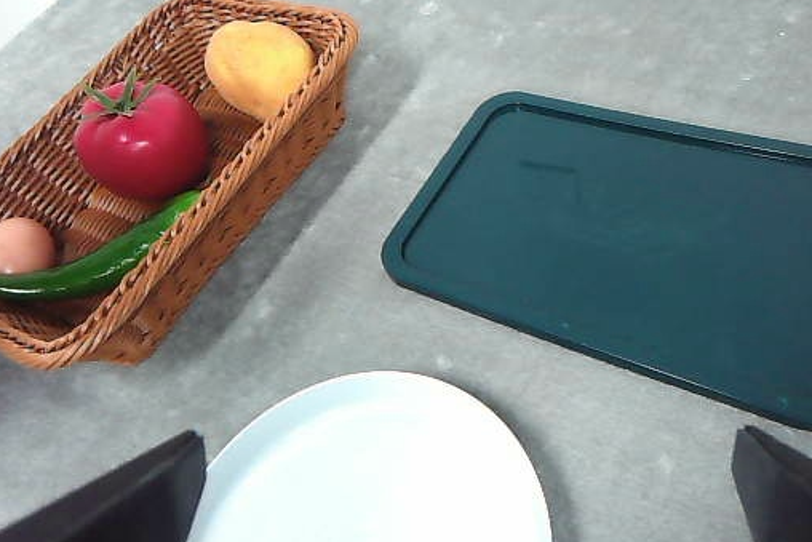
1. Measure the gap from the fingertips to the pepper at 80,271. Tell me briefly.
Measured at the fingertips, my distance to the pepper at 80,271 is 39.6 cm.
